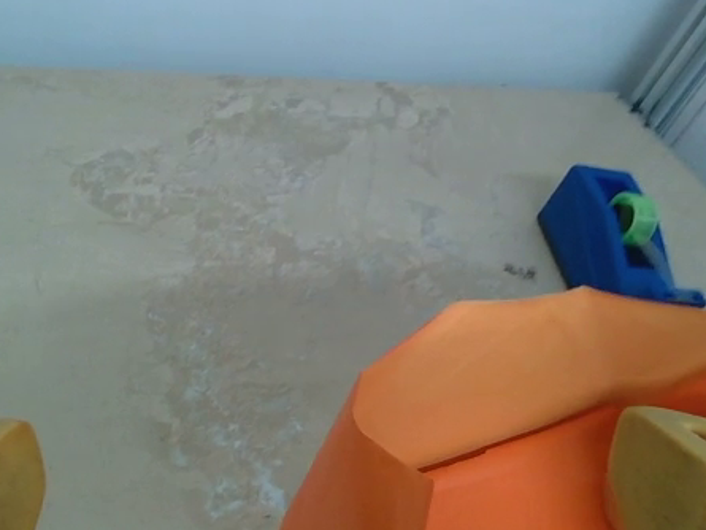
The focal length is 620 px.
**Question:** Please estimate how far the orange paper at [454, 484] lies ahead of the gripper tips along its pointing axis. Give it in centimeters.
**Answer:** 6.4 cm.

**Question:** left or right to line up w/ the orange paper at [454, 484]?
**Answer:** Right.

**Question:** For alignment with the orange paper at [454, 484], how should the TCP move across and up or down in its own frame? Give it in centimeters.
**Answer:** Right: 4.1 cm; down: 8.5 cm.

